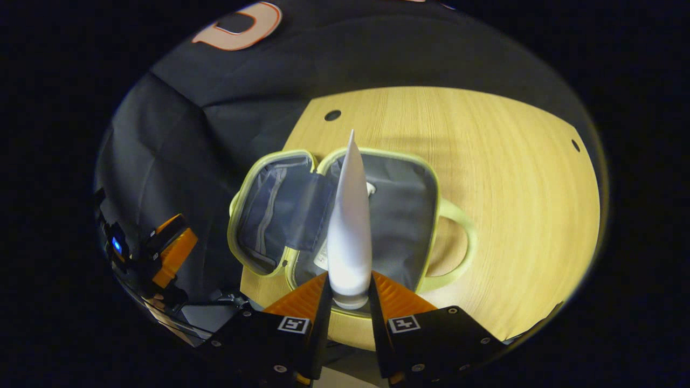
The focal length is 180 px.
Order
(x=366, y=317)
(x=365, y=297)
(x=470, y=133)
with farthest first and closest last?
(x=470, y=133), (x=366, y=317), (x=365, y=297)

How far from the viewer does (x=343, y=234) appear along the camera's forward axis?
0.324 ft

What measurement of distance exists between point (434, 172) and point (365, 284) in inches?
7.79

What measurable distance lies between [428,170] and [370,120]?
264mm

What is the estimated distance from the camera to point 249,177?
1.218 feet

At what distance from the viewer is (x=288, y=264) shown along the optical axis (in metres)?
0.242

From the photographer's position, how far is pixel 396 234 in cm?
26.2

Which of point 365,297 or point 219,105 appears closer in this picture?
point 365,297

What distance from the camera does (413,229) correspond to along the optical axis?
250 millimetres

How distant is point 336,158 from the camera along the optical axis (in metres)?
0.322

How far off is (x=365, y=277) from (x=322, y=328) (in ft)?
0.168

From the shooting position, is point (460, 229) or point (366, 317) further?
point (460, 229)

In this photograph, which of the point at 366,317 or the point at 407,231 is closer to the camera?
the point at 366,317

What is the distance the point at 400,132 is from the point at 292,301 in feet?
1.353

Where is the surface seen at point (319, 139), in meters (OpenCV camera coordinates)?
(-0.072, -0.188, 0.453)

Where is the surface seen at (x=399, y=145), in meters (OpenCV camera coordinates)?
(0.121, -0.137, 0.357)

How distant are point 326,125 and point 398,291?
0.496 meters

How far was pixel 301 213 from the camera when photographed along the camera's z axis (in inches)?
10.80

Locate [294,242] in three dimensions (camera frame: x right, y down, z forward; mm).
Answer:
(-81, 77, 253)

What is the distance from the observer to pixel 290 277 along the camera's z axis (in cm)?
23.5

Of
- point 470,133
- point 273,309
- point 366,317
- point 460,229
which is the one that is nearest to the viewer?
point 273,309

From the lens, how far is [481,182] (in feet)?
0.857

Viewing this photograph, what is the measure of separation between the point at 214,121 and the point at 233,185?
13.18 inches
